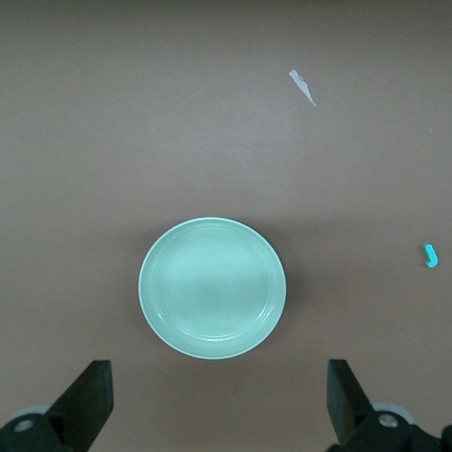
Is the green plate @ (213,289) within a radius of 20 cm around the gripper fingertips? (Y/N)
N.
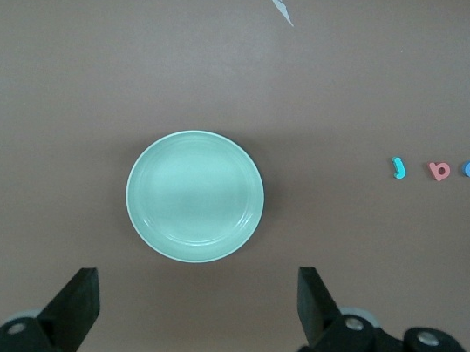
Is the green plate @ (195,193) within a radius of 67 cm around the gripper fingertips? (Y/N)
Y.
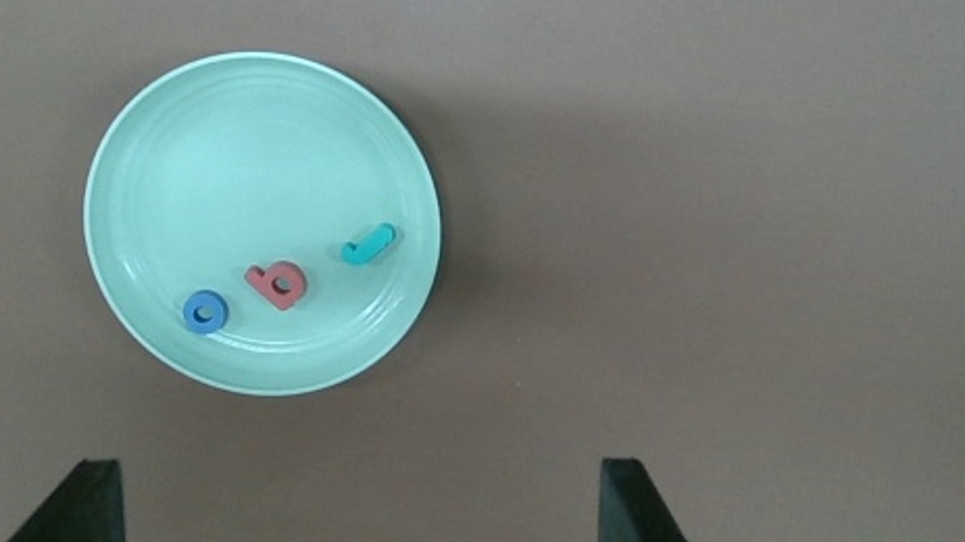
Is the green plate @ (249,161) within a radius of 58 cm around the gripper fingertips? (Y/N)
Y.
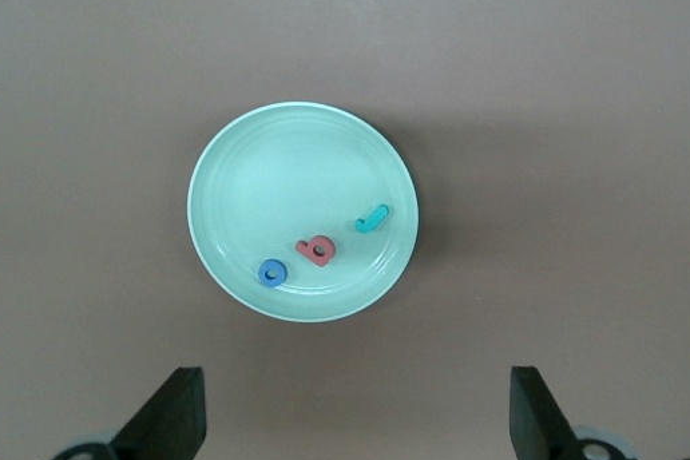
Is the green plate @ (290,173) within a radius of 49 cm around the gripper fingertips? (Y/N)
Y.
